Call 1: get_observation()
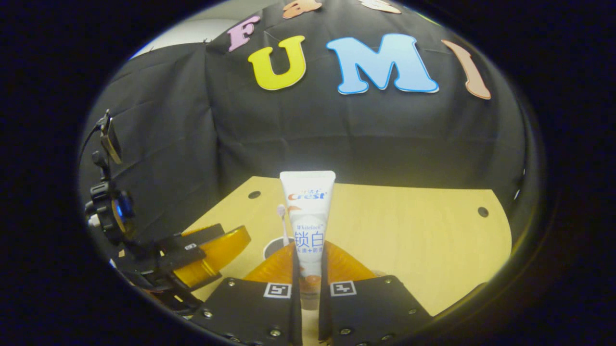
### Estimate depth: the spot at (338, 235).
Depth: 333 millimeters.

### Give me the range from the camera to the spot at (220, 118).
That's 767 millimeters.

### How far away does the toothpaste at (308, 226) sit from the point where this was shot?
Its depth is about 111 millimeters.

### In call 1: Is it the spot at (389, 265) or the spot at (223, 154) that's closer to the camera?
Pretty sure it's the spot at (389, 265).

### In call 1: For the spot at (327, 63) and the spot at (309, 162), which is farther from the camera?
It's the spot at (309, 162).

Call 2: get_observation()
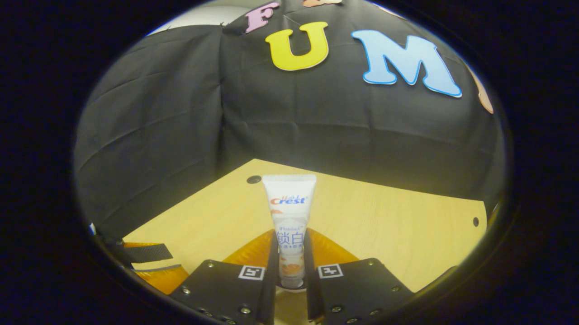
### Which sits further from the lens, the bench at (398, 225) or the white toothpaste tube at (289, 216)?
The bench is farther.

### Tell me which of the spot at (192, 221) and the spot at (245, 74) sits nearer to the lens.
The nearer one is the spot at (192, 221).

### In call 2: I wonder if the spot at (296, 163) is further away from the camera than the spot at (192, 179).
nope

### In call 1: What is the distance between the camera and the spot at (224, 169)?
It's 917 millimeters away.

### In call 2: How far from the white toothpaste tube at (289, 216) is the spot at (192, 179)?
Best guess: 887 millimeters.

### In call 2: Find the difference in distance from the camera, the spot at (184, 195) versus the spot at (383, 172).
Something like 302 millimeters.

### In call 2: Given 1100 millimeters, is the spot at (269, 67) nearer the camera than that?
yep

